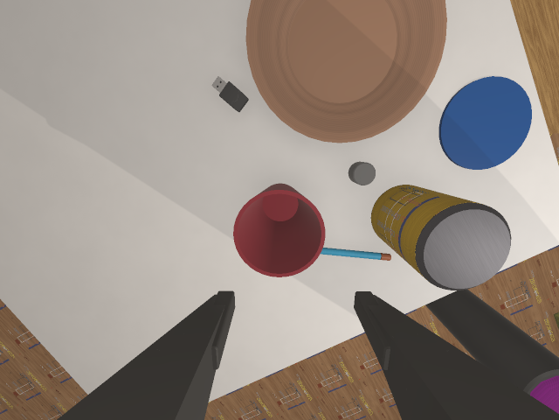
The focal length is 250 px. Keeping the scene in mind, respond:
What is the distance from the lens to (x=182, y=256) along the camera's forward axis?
31.4 cm

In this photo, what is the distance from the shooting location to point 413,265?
0.688ft

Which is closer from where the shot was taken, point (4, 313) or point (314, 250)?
point (314, 250)

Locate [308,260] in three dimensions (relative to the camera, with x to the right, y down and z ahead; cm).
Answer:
(2.3, 3.9, 19.3)

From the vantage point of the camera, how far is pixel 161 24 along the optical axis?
254 mm

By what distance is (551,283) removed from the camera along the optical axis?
1044 mm

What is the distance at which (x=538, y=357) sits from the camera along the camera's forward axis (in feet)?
1.143

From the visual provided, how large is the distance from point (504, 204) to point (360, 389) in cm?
125.1

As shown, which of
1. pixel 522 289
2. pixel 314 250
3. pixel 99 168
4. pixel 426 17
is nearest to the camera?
pixel 314 250

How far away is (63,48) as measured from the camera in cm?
26.0

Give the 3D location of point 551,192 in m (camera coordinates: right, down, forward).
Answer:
(0.320, -0.021, 0.290)

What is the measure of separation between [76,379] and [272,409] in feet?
3.819

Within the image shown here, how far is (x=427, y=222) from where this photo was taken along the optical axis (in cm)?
19.2

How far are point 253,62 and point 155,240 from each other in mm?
234

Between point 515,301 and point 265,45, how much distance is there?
1433 millimetres

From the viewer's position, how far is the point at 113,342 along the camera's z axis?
346 mm

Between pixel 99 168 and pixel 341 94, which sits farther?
pixel 99 168
